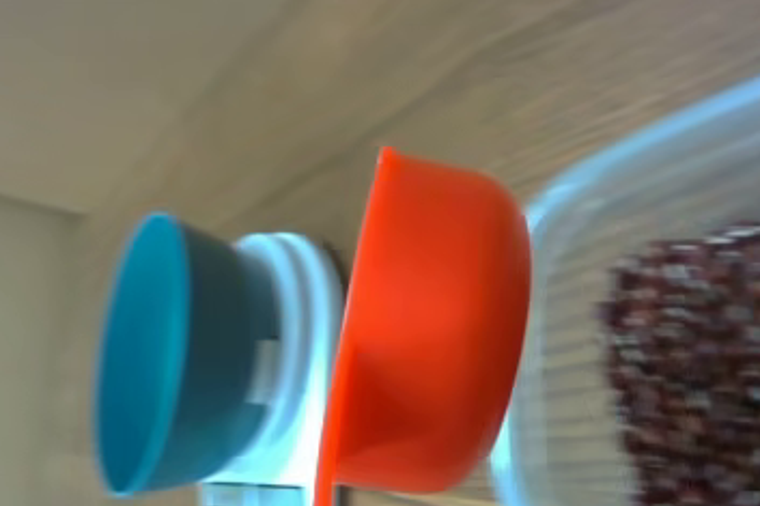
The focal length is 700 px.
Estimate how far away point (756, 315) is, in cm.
18.7
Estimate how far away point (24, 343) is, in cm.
112.0
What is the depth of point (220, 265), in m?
0.377
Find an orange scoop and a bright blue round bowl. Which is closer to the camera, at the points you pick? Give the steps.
Orange scoop: at (429, 349), depth ≈ 11.5 cm
Bright blue round bowl: at (194, 308), depth ≈ 34.9 cm
Comparison: 11.5 < 34.9
Answer: orange scoop
